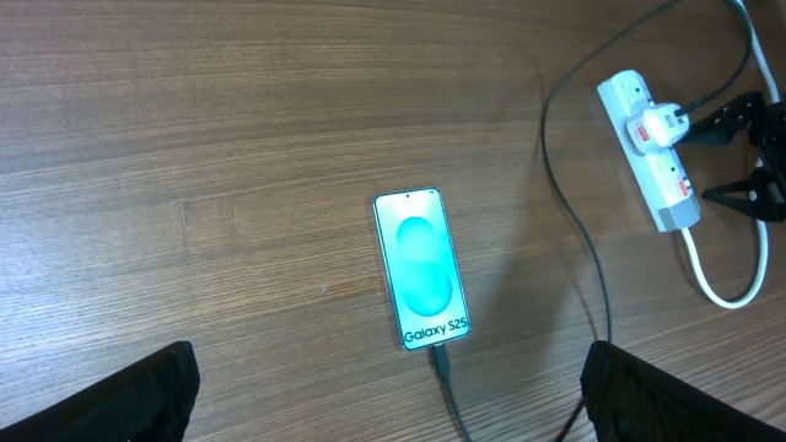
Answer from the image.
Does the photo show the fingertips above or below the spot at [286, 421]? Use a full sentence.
The fingertips appear above the spot at [286, 421] in the photo.

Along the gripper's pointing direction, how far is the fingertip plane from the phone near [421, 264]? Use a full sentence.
Along the tool axis, the phone near [421, 264] sits beyond the tool tip by 25.1 cm.

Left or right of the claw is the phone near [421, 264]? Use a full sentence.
With respect to the fingers, the phone near [421, 264] is located on the right.

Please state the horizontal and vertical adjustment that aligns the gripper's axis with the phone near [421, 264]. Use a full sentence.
The sideways and vertical offset from the gripper's axis to the phone near [421, 264] is 2.7 cm right and 13.1 cm down.

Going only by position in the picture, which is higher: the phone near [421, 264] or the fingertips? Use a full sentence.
The phone near [421, 264] is higher in the picture.

